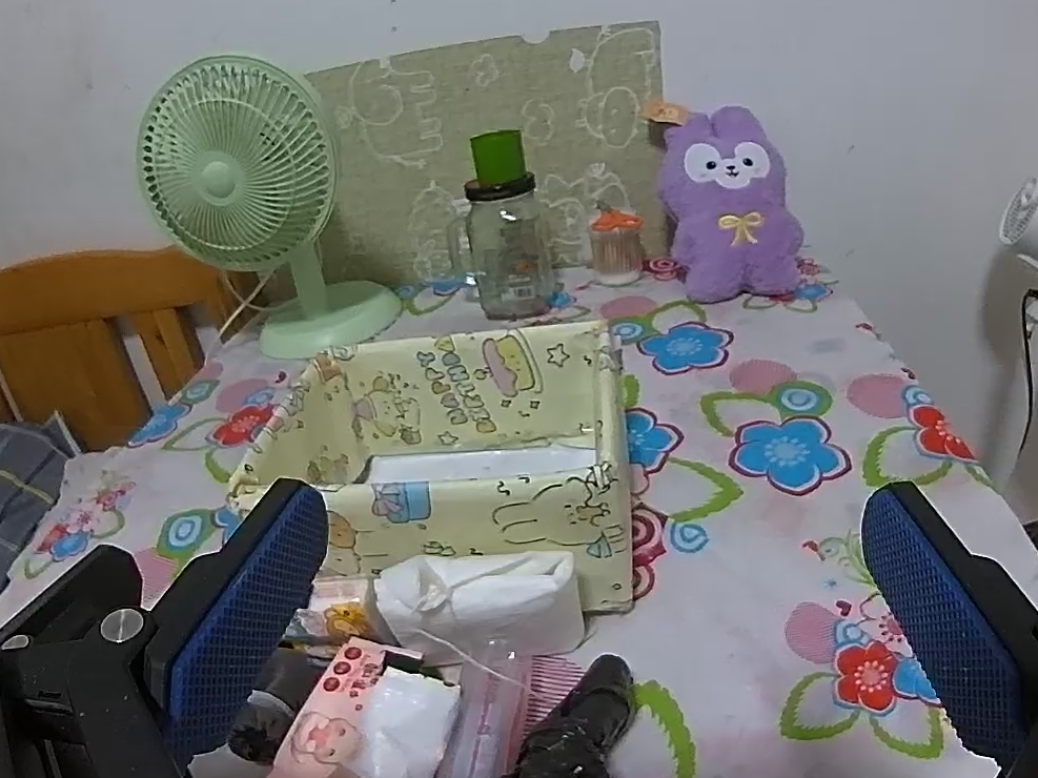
Question: Find the true width of the purple plush rabbit at (724, 171). No need to be exact. Write numbers in words.
Answer: Twelve centimetres

Question: Camera-wise, the wooden headboard at (46, 319) or the purple plush rabbit at (724, 171), which is closer?
Answer: The purple plush rabbit

Question: How much is the distance from the green desk fan at (232, 139) to the purple plush rabbit at (724, 171)? No need to be exact. Write numbers in words.
Answer: Forty-eight centimetres

